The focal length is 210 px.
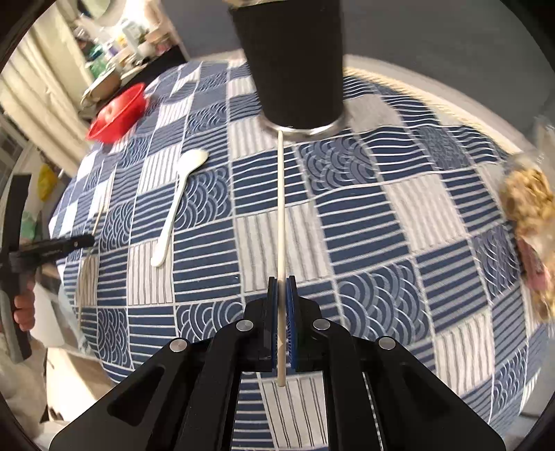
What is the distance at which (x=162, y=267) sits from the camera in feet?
0.66

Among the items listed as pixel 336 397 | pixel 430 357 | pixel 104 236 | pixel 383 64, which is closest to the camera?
pixel 336 397

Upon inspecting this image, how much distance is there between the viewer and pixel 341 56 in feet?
0.49

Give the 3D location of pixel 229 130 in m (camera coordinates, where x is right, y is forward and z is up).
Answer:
(-0.064, 0.261, 0.135)

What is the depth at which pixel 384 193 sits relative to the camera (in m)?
0.18

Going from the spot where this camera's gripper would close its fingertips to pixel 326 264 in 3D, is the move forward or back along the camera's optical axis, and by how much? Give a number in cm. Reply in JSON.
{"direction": "forward", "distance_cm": 4.2}

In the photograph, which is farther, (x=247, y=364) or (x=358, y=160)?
(x=358, y=160)

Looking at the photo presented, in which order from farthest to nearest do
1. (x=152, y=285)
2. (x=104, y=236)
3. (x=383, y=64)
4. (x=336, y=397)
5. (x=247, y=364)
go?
1. (x=383, y=64)
2. (x=104, y=236)
3. (x=152, y=285)
4. (x=247, y=364)
5. (x=336, y=397)

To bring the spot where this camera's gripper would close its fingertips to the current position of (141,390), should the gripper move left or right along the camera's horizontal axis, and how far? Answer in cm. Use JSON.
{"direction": "left", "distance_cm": 4.1}

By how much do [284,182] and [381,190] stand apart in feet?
0.31

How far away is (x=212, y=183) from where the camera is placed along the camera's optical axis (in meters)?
0.23

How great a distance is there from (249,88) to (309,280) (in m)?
0.32

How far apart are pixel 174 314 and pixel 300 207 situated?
15.9 cm

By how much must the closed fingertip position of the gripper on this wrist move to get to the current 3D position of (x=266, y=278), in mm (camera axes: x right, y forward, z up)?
(-9, 47, -4)

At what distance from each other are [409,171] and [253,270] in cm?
18.7

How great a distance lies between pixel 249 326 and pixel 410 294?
0.468 feet

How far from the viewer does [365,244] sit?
171 millimetres

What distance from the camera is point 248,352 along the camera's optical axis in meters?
0.06

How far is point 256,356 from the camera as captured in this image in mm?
62

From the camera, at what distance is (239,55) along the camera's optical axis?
42.1cm

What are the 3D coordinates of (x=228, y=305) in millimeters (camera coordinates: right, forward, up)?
(-42, 173, -65)

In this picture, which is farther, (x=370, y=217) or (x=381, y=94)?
(x=381, y=94)

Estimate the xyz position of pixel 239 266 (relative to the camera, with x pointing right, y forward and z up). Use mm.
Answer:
(-33, 185, -32)

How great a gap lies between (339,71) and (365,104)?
0.09 m

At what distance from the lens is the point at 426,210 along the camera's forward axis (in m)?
0.17

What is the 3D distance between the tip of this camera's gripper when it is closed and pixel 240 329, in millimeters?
61

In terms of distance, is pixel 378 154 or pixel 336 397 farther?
pixel 378 154
